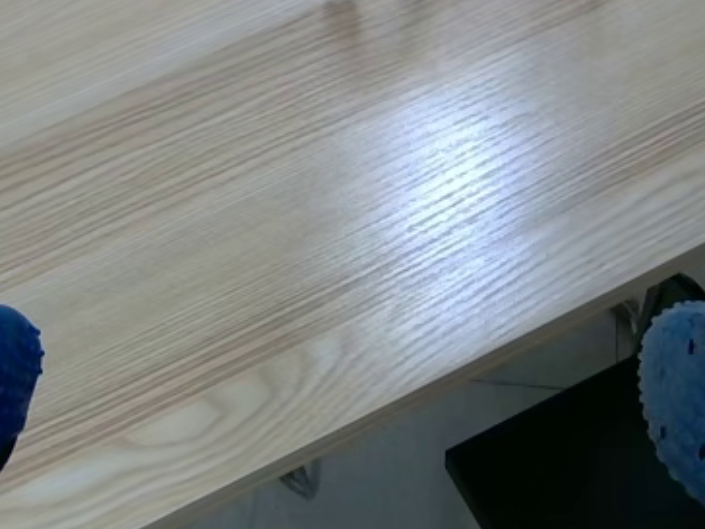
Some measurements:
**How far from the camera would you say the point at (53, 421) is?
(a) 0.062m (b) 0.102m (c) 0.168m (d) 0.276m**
(d) 0.276m

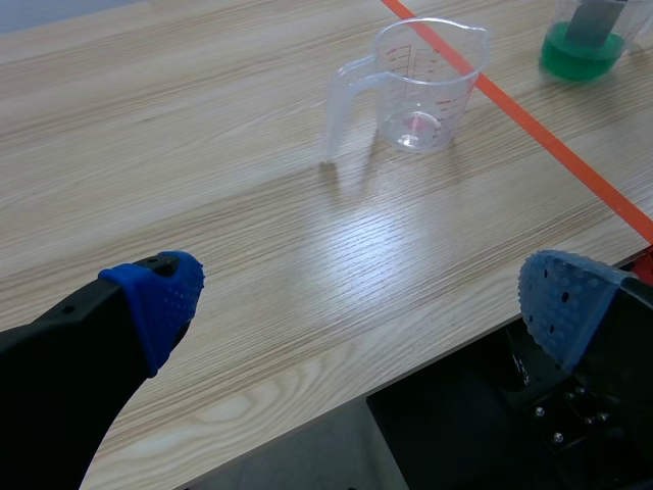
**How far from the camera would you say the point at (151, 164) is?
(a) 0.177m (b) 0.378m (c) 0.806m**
(b) 0.378m

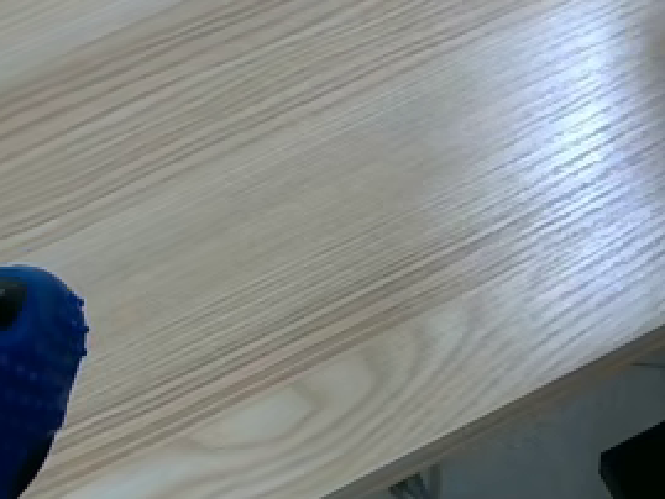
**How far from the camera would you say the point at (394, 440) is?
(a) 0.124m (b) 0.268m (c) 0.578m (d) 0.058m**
(b) 0.268m

